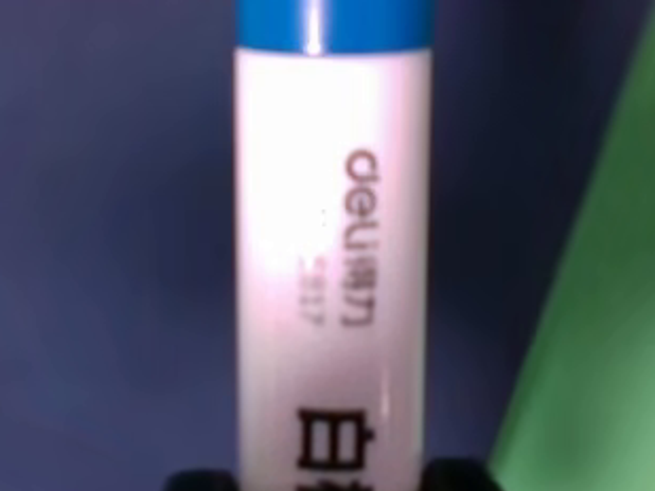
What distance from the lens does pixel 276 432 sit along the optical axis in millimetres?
102

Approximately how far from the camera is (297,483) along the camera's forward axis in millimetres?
102

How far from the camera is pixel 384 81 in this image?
0.10 metres

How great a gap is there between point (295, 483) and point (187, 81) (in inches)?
3.28

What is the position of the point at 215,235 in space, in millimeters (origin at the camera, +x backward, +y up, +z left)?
(-182, 1, 16)

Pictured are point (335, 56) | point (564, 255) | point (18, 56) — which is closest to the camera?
point (335, 56)

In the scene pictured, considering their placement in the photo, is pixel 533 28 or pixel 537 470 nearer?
pixel 533 28

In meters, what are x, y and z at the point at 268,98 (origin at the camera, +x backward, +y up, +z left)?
(-0.097, 0.011, 0.004)

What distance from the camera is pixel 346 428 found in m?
0.10

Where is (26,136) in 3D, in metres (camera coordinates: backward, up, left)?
(-0.175, 0.015, 0.041)

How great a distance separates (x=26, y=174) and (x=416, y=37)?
9.4cm

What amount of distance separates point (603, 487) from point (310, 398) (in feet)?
0.42

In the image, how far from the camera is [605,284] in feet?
0.66

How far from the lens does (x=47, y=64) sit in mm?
172

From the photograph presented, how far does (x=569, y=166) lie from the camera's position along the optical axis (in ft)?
0.59

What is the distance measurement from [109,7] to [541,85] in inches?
2.32

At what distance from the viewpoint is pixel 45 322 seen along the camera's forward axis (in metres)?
0.19

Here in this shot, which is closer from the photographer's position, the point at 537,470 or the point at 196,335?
the point at 196,335

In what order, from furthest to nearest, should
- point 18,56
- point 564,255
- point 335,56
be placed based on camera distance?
point 564,255 → point 18,56 → point 335,56

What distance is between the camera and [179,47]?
0.562 ft

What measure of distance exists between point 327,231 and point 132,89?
8.3cm

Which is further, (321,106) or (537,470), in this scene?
(537,470)

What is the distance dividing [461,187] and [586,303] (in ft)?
0.12
